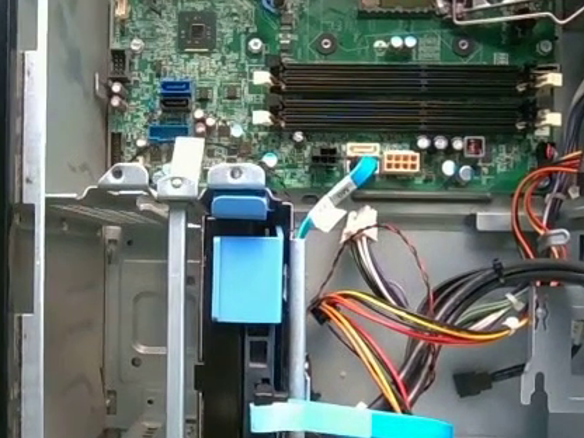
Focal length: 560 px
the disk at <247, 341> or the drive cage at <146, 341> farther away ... the drive cage
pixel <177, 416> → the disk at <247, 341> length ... 1.2 inches
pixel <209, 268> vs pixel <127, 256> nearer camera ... pixel <209, 268>
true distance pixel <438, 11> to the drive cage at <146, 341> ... 9.7 inches
